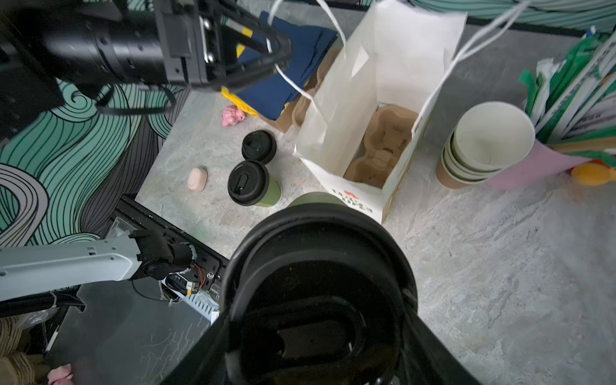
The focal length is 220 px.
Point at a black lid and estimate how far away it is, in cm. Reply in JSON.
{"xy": [260, 142], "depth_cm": 54.5}
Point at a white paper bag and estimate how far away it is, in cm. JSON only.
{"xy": [394, 64], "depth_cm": 33.0}
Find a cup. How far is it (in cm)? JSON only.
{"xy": [495, 129], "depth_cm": 31.9}
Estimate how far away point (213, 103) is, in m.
0.65
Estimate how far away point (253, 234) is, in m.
0.09
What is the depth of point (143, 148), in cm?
66.8
